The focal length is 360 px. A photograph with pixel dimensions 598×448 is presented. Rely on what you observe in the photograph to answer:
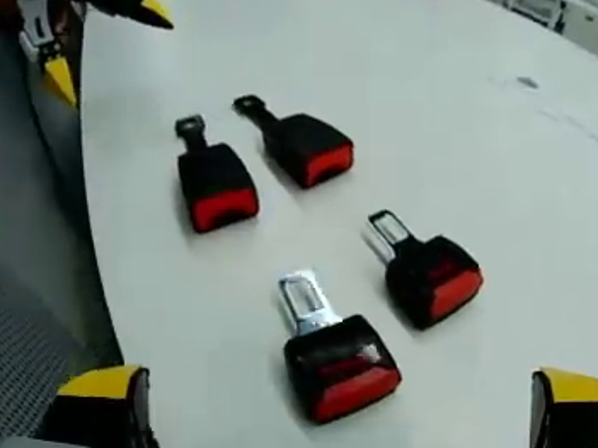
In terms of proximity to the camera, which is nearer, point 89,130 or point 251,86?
point 89,130

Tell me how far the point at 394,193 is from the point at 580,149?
1.002ft

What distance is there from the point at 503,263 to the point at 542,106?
0.345m

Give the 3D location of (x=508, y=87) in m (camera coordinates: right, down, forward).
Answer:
(0.322, -0.208, 0.463)

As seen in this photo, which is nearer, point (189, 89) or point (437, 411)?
point (437, 411)

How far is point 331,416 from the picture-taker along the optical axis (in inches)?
6.76

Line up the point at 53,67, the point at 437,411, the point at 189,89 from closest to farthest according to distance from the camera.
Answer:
the point at 437,411
the point at 53,67
the point at 189,89

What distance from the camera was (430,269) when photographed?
0.682 ft

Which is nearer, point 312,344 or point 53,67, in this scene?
point 312,344

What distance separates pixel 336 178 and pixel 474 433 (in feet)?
0.733

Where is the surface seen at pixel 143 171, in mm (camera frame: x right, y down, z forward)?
(-141, -46, 306)

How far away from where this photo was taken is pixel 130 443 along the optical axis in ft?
0.235

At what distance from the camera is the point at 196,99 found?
391mm

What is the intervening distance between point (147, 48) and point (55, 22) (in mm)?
258

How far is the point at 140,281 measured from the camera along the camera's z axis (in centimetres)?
23.2

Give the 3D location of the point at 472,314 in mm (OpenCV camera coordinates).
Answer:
(116, 63, 220)

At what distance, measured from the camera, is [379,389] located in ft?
0.569

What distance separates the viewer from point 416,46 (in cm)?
53.8

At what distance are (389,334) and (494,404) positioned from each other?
0.083 metres

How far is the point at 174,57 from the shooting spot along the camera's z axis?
1.576 feet

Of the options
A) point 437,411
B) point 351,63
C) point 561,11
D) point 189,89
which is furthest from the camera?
point 561,11

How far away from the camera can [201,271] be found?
240 mm

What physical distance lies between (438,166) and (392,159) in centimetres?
4.5
